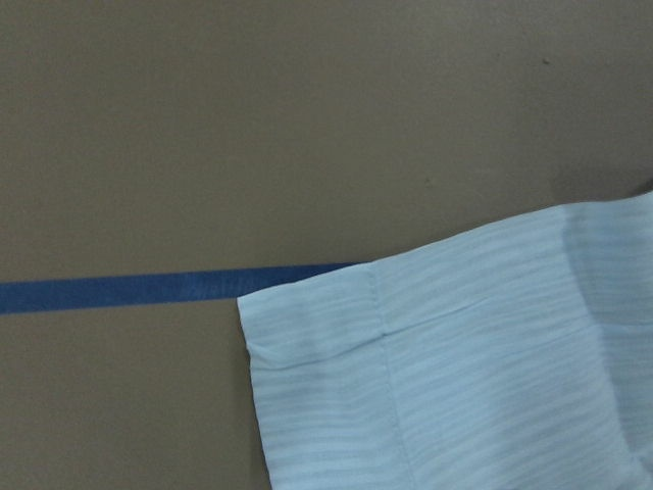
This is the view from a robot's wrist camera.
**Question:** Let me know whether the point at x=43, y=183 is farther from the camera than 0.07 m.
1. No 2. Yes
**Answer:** 2. Yes

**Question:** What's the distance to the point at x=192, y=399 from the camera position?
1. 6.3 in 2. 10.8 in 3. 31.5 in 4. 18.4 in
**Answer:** 1. 6.3 in

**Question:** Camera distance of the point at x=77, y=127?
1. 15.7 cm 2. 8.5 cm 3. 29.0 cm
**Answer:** 1. 15.7 cm

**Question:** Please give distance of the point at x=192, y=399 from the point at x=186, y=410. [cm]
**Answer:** 0.4 cm

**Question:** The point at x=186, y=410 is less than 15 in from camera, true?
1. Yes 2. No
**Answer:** 1. Yes

